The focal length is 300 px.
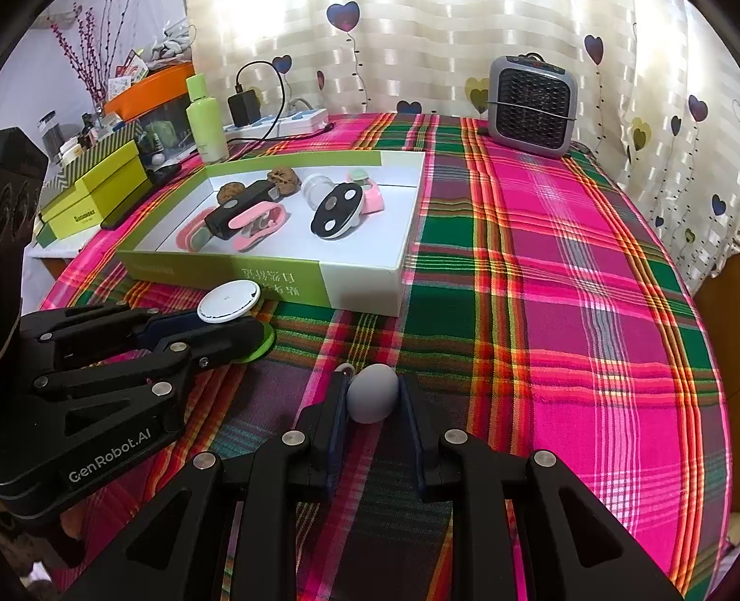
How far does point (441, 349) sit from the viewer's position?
14.0cm

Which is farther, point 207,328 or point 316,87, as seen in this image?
point 316,87

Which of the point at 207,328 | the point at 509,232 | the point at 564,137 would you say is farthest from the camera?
the point at 564,137

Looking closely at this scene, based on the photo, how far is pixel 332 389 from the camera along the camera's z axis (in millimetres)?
104

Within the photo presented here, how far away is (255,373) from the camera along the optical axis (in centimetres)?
13.9

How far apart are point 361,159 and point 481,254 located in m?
0.132

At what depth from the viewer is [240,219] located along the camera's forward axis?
0.636 ft

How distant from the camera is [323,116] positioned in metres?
0.422

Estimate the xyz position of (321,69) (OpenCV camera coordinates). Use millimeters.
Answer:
(-93, -450, 437)

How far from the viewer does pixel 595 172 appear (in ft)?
0.946

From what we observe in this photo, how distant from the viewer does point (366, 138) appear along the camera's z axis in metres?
0.359

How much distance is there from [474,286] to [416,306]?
1.48 inches

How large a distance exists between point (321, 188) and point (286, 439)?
190 mm

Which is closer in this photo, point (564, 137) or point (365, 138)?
point (564, 137)

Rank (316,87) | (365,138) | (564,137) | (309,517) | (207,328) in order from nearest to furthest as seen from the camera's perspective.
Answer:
(309,517)
(207,328)
(564,137)
(365,138)
(316,87)

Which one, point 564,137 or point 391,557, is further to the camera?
point 564,137

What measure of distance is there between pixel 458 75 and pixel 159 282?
56.0 cm

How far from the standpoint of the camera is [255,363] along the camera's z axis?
0.144m

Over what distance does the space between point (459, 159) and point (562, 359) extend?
248mm

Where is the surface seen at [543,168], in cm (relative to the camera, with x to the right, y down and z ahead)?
(20.5, -15.8, 28.2)

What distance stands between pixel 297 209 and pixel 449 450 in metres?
0.220

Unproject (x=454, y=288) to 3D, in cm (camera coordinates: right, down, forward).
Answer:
(4.8, -0.7, 16.5)

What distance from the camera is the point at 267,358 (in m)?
0.145
